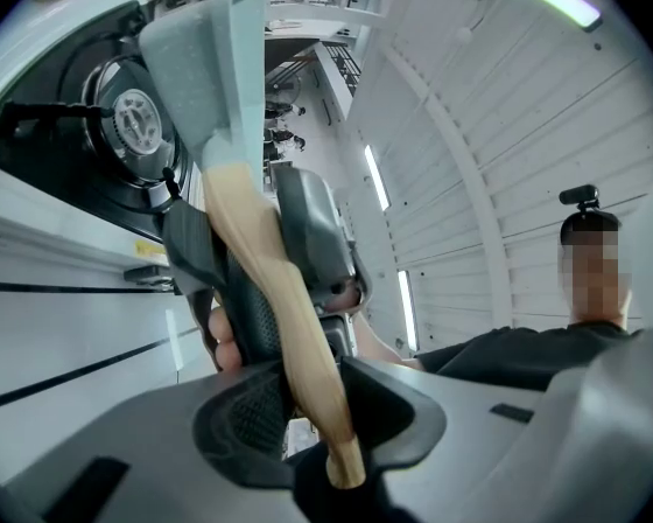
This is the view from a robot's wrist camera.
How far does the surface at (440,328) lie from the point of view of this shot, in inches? 89.8 inches
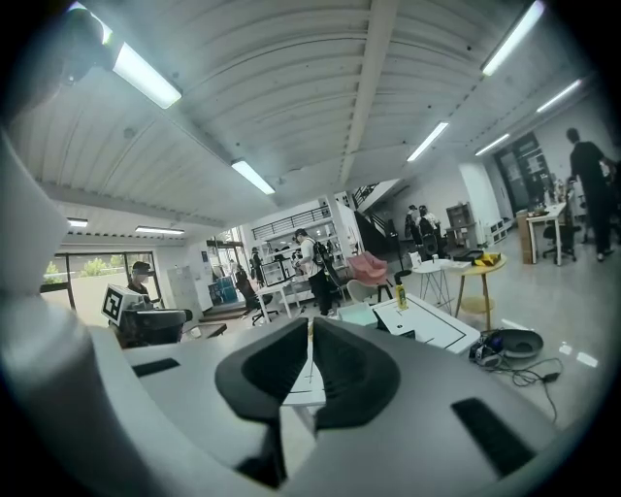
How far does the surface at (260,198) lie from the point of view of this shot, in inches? 134.8 inches
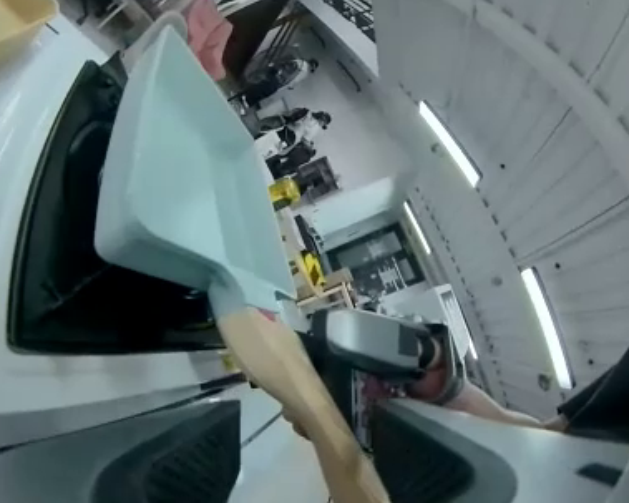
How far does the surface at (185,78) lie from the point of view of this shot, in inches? 7.0 inches
